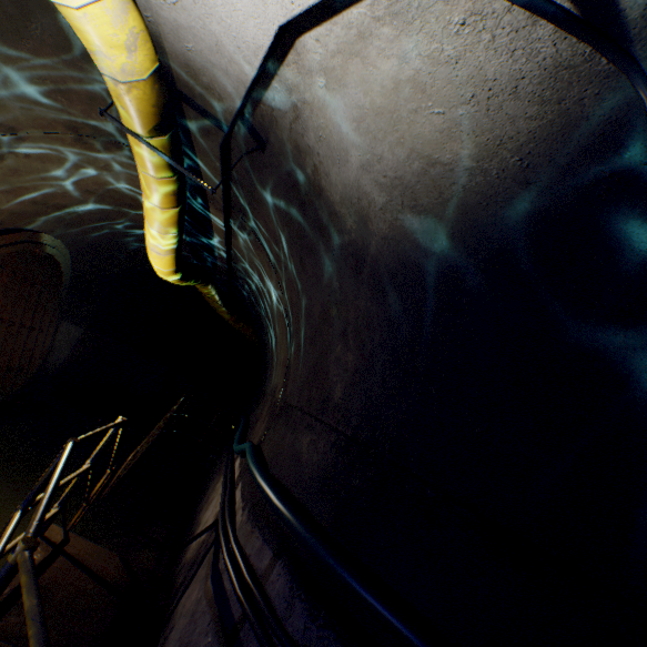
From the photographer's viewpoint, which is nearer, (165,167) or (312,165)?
(312,165)

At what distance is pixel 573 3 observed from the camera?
1.18 metres

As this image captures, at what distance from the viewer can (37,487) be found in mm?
2437

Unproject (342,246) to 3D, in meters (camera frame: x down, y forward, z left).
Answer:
(-0.54, 2.54, -0.14)

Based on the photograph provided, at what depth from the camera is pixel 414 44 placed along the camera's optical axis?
1572mm

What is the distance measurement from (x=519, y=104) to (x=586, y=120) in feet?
0.82

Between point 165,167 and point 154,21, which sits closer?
point 154,21

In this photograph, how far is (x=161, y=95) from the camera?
106 inches

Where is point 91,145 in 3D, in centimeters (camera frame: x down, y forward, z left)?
(-203, 421, 265)

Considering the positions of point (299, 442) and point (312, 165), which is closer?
point (312, 165)

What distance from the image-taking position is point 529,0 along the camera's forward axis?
3.51 ft

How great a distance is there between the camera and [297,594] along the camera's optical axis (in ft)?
6.60

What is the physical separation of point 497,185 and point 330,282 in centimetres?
143

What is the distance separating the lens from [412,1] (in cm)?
148

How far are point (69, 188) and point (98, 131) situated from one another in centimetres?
145

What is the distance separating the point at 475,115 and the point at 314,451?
222 centimetres

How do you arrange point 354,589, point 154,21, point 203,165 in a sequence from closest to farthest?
point 354,589, point 154,21, point 203,165

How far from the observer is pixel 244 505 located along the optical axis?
10.0 feet

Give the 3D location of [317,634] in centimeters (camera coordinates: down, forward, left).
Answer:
(165, 184, 3)

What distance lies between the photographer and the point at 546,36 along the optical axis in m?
1.26

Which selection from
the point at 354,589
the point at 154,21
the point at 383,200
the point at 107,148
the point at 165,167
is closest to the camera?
the point at 354,589

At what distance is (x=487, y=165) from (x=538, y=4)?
0.58 metres

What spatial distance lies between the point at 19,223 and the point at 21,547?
547 cm
